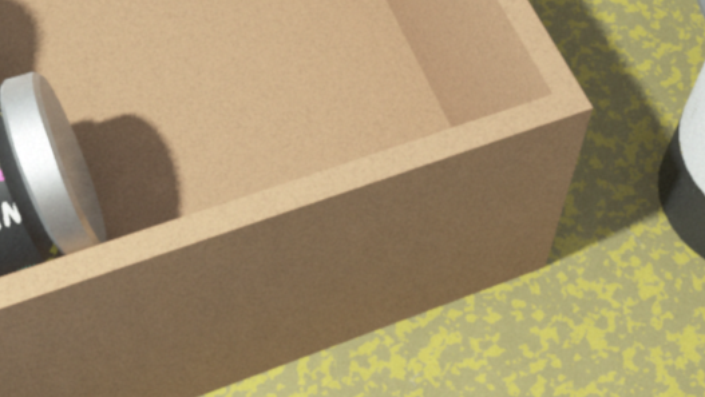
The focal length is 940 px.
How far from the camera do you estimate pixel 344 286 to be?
13.81 inches

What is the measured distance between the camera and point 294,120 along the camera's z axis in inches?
17.74

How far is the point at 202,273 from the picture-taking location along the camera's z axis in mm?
304

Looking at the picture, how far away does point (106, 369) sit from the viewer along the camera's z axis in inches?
13.25

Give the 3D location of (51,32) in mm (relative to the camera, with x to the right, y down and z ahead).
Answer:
(-149, -82, 484)

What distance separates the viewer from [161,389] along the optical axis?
368 millimetres

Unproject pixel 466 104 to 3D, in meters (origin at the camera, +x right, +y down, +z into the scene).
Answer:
(0.050, -0.041, 0.409)

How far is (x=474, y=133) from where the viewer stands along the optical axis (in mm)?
303

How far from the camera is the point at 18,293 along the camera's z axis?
281 millimetres

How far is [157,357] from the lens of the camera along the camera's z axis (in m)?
0.343

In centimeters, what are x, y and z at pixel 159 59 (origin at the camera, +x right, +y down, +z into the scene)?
(-9.4, -6.8, 47.3)

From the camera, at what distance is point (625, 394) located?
1.241ft
